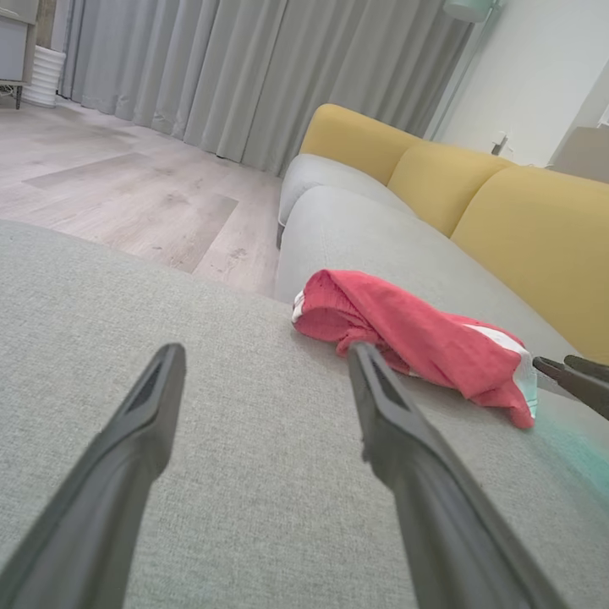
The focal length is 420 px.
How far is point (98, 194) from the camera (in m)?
1.632
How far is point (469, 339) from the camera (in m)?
0.336
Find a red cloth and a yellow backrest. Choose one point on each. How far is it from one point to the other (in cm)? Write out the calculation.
Red cloth: pixel (355, 307), depth ≈ 33.3 cm
Yellow backrest: pixel (604, 252), depth ≈ 87.3 cm
Gap across the image ≈ 67.7 cm
Depth gap = 87.3 - 33.3 = 54.0 cm
Total distance = √(gap across the image² + depth gap²) = √(67.7² + 54.0²) = 86.6 cm
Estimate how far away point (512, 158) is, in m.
1.940
